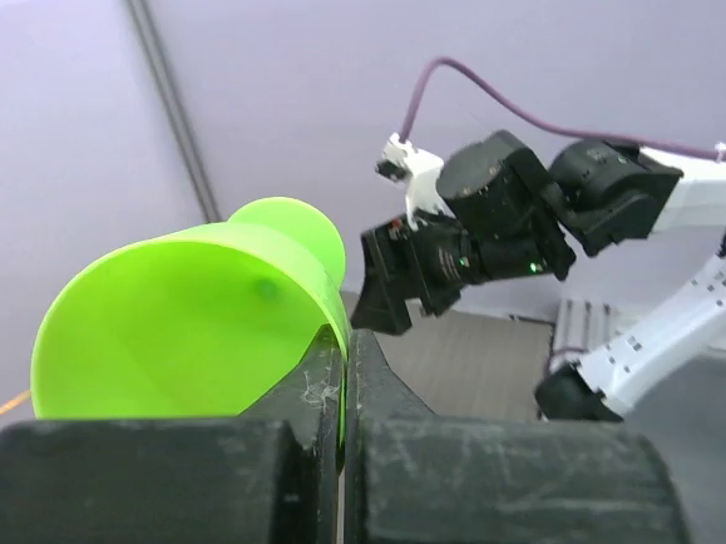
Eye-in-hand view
Between the spot at pixel (248,385) and the spot at pixel (564,392), the greater distance from the camera belongs to the spot at pixel (564,392).
Seen from the camera, the spot at pixel (99,144) lies at a depth of 31.7 inches.
Between the spot at pixel (566,159) and the spot at pixel (112,283), the greater distance from the camera belongs to the spot at pixel (566,159).
Seen from the camera, of the spot at pixel (408,257) and the spot at pixel (169,307) the further one is the spot at pixel (408,257).
